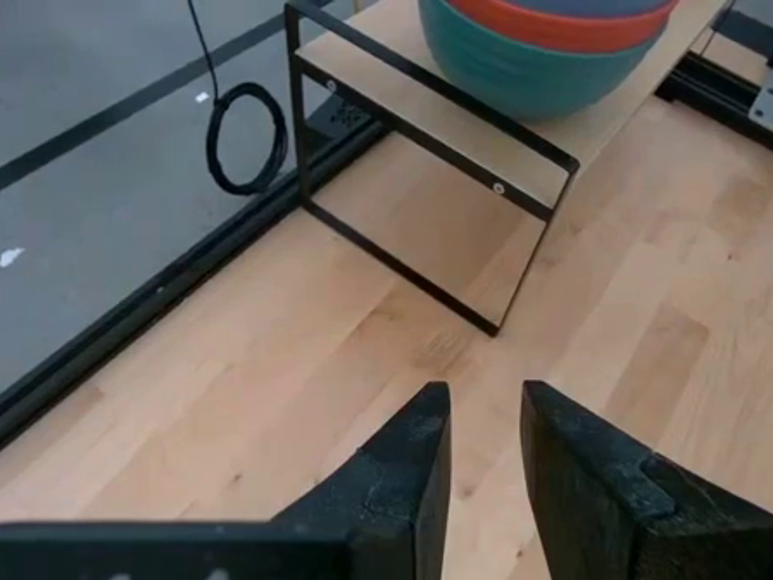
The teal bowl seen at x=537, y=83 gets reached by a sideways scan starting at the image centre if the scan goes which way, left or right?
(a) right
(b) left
(a)
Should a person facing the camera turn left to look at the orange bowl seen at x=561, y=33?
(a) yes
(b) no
(a)
